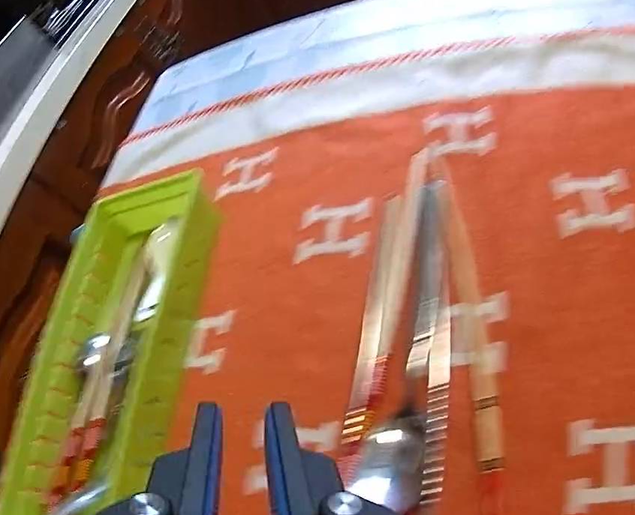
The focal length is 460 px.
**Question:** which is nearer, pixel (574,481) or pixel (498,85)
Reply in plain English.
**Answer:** Pixel (574,481), it seems.

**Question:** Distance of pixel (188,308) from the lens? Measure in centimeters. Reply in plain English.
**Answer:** Maybe 30.6 cm.

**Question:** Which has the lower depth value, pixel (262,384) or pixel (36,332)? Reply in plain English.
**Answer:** Pixel (262,384) is closest.

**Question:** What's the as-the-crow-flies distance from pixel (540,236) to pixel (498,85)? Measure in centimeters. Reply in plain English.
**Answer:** About 13.9 cm.

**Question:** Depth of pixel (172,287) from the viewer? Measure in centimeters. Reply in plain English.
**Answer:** About 28.6 cm.

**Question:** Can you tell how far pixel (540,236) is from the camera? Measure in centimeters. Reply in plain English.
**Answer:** Roughly 24.9 cm.

